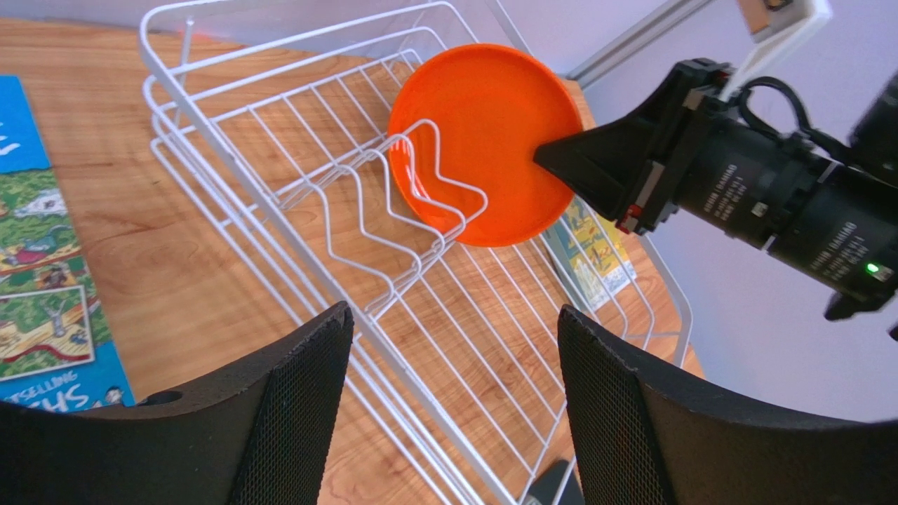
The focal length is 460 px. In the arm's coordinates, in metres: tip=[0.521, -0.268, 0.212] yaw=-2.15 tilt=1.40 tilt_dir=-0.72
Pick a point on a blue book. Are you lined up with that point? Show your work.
Blue book: at (60, 365)
Where the gripper would land if it went straight down: (262, 398)
Error right in the image ≈ -0.102 m
Error up in the image ≈ -0.002 m
Image right, in the arm's axes = (cos(yaw), sin(yaw)) = (cos(-2.15), sin(-2.15)) = (-0.547, -0.837)
Image up, in the arm's axes = (-sin(yaw), cos(yaw)) = (0.837, -0.547)
Move = error right × image right + error up × image up = -0.102 × (-0.547, -0.837) + (-0.002) × (0.837, -0.547) = (0.054, 0.086) m
Target = tip + move = (0.521, -0.268) + (0.054, 0.086) = (0.575, -0.182) m
Length of the move = √(0.054² + 0.086²) = 0.102 m
Lined up (within 0.02 m)? 0.102 ≥ 0.02, so no
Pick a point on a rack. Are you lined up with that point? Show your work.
Rack: at (272, 144)
Where the gripper would land if it went straight down: (262, 398)
Error right in the image ≈ -0.032 m (measured in the arm's xy plane; from this camera angle, the point appears right of the landing spot)
Error up in the image ≈ 0.184 m
Image right, in the arm's axes = (cos(yaw), sin(yaw)) = (cos(-2.15), sin(-2.15)) = (-0.547, -0.837)
Image up, in the arm's axes = (-sin(yaw), cos(yaw)) = (0.837, -0.547)
Move = error right × image right + error up × image up = -0.032 × (-0.547, -0.837) + 0.184 × (0.837, -0.547) = (0.172, -0.074) m
Target = tip + move = (0.521, -0.268) + (0.172, -0.074) = (0.693, -0.342) m
Length of the move = √(0.172² + (-0.074)²) = 0.187 m
Lined up (within 0.02 m)? 0.187 ≥ 0.02, so no
